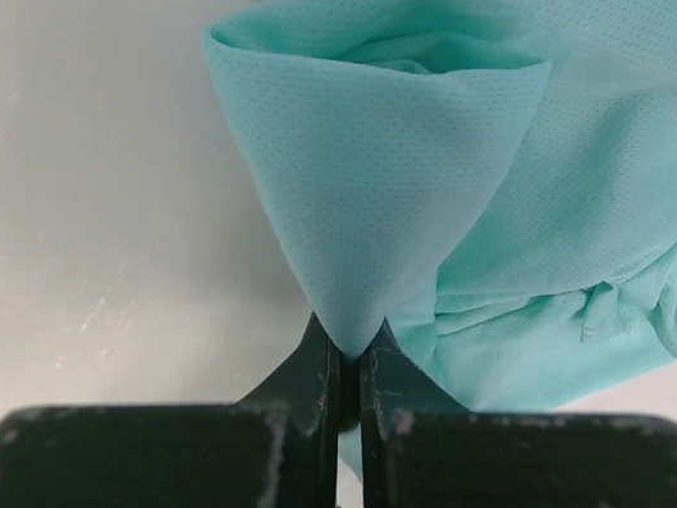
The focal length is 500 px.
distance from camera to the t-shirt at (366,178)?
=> Looks like 10.0 cm.
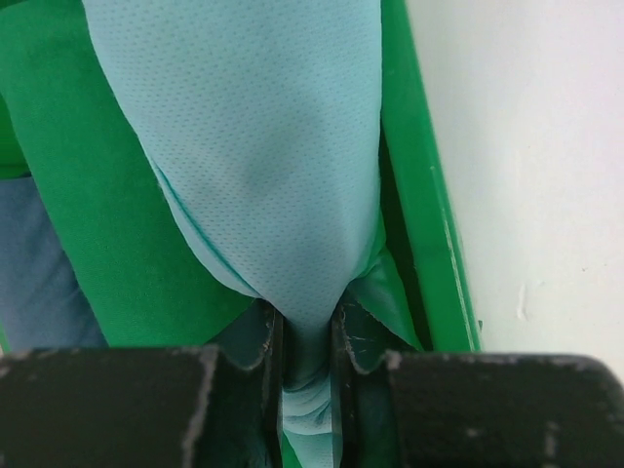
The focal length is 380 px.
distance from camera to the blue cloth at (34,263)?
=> Looks like 17.9 cm.
